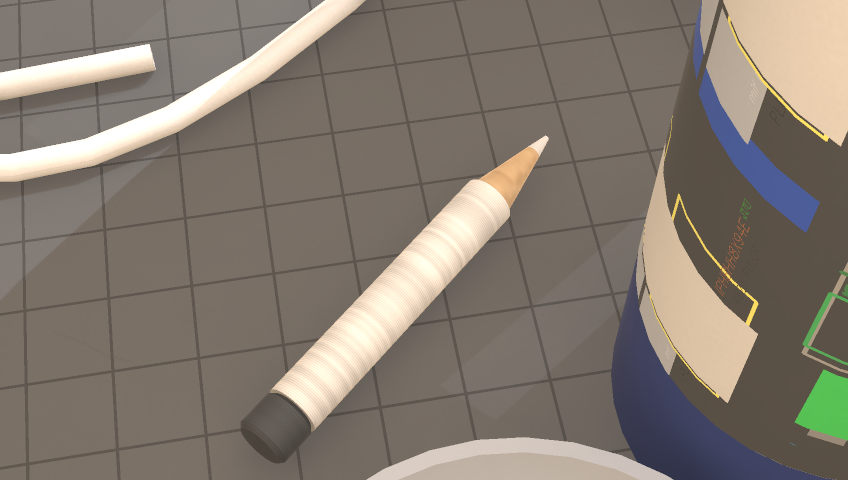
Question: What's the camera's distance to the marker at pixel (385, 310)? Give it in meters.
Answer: approx. 0.28 m

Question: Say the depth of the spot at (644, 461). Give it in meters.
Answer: approx. 0.27 m

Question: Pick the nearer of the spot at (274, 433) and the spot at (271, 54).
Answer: the spot at (274, 433)

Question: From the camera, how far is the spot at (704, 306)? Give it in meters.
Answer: approx. 0.21 m

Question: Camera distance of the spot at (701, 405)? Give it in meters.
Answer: approx. 0.23 m

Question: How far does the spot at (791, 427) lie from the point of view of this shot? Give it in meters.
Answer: approx. 0.22 m

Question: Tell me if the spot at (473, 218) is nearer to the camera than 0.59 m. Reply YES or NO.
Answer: YES

